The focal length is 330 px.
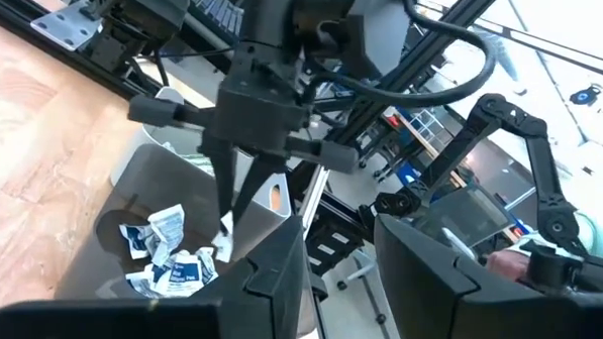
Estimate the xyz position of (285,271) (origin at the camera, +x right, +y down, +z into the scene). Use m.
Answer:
(-0.003, 0.022, 0.070)

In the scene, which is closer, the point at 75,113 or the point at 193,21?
the point at 75,113

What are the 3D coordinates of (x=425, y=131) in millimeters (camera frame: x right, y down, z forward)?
(1688, -515, 4403)

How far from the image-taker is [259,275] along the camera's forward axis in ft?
0.217

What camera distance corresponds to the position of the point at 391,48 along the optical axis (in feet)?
0.732

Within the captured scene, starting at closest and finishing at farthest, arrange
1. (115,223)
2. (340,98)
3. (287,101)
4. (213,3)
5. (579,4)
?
(287,101) < (115,223) < (340,98) < (213,3) < (579,4)

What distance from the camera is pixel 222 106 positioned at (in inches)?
8.30

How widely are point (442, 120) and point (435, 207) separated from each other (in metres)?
2.200

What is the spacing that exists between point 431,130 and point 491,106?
3976mm

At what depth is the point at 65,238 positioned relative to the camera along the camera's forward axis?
268mm

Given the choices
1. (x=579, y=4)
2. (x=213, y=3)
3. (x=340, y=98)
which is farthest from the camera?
(x=579, y=4)

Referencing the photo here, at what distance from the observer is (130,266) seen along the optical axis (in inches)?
11.38

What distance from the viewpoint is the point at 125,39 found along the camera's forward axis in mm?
440

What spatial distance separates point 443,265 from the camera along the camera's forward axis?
0.225ft

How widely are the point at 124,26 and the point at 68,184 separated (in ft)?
0.775

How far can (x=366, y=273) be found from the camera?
2.540 meters

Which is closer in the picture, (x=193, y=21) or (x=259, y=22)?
(x=259, y=22)

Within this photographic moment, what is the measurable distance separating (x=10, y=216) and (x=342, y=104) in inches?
17.21

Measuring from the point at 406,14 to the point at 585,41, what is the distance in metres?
4.007

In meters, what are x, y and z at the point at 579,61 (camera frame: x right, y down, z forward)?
(2.466, -0.964, 2.827)

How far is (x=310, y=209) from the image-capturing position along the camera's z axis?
566mm

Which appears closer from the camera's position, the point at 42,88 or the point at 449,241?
the point at 42,88

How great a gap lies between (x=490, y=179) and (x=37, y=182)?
15.025ft
